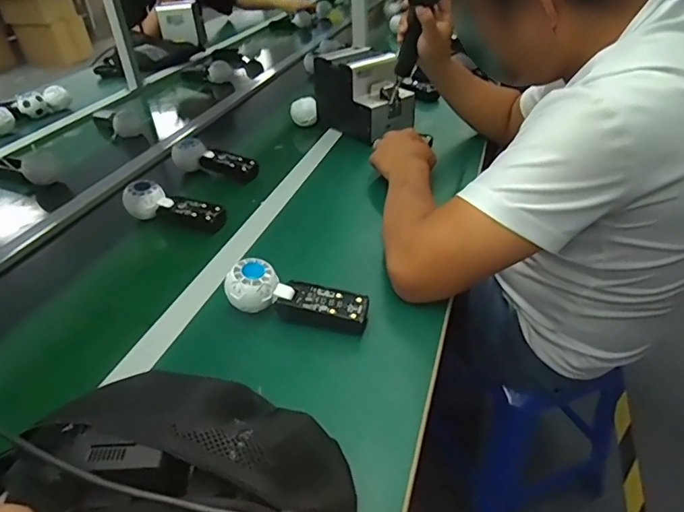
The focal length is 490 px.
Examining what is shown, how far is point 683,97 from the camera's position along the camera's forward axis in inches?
19.92

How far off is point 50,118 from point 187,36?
0.655 meters

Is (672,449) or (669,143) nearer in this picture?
(669,143)

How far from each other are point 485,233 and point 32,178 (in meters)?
0.858

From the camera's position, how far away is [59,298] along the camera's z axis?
89.8cm

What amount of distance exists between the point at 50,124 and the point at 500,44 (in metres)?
1.181

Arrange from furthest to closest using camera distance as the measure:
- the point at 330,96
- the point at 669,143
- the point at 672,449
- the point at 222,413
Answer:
the point at 672,449 > the point at 330,96 > the point at 669,143 > the point at 222,413

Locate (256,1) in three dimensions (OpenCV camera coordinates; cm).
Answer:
(-39.0, -116.6, 224.9)

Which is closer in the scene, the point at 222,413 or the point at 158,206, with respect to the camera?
the point at 222,413

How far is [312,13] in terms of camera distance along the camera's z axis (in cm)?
224.9

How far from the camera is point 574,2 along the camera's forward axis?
59.0 cm

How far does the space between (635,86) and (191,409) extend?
54.1 cm

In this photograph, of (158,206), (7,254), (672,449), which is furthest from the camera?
(672,449)

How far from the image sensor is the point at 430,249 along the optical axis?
581mm

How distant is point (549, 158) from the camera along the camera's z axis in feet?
1.709

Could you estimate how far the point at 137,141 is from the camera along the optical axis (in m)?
1.171

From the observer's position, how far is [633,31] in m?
0.566

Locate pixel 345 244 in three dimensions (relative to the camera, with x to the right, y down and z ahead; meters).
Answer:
(0.004, -0.016, 0.703)

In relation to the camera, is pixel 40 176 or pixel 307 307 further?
pixel 40 176

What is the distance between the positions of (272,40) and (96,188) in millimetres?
1397

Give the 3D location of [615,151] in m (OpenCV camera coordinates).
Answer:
(0.279, -0.106, 0.503)

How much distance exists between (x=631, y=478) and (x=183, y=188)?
1.205m

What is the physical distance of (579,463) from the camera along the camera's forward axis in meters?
1.131
